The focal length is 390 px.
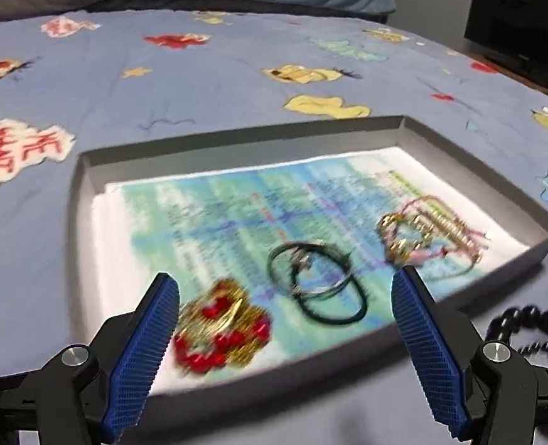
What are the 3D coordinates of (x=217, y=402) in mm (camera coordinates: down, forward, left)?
(68, 133, 21)

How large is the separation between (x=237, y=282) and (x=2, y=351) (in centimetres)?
13.3

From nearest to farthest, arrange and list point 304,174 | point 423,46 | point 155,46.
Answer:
point 304,174
point 155,46
point 423,46

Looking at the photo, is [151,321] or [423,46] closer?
[151,321]

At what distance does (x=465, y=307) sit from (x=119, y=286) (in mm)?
194

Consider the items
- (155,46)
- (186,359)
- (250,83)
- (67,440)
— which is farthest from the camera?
(155,46)

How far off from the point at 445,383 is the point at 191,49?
0.652 metres

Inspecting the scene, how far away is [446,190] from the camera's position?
30.7cm

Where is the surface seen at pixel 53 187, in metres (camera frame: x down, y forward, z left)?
(-0.023, 0.260, 0.168)

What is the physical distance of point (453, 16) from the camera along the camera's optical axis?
1697 millimetres

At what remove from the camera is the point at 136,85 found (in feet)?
1.464

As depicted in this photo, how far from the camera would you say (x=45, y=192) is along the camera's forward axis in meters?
0.253

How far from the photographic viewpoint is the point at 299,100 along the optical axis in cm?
43.9

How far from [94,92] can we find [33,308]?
0.325 m

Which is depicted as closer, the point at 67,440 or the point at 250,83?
the point at 67,440

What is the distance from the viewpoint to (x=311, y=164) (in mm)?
321

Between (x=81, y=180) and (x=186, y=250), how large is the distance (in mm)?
86

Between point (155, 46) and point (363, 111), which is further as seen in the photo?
point (155, 46)

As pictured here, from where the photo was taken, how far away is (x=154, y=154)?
26.8cm

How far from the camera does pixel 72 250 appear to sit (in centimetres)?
17.4

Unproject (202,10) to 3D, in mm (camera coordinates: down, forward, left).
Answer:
(-603, 980, 212)

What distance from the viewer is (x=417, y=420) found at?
0.489 feet

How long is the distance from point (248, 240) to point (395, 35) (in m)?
0.949
